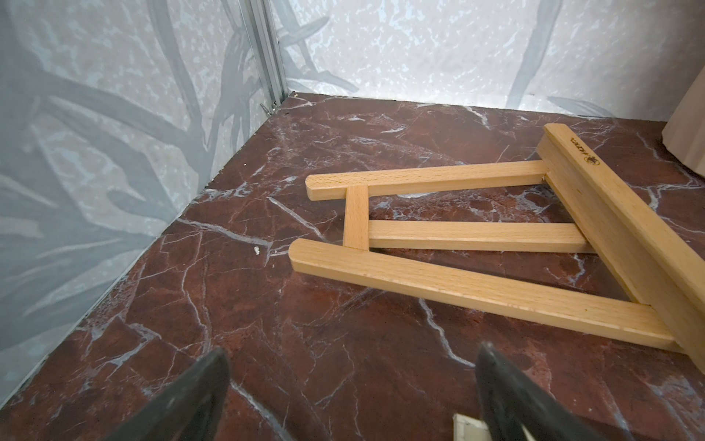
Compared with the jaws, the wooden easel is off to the right.
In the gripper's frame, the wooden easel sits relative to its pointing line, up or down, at 0.007 meters up.
